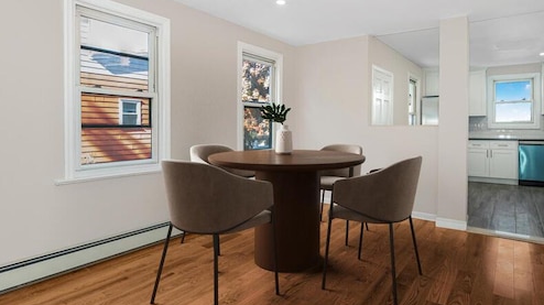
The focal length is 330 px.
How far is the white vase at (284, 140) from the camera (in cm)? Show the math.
Endpoints: (284, 122), (284, 154)
True size: about 26.9 cm
Apparent size = 154 - 122 = 32 px
Distance = focal length * true size / apparent size = 330 * 26.9 / 32 = 277.4 cm
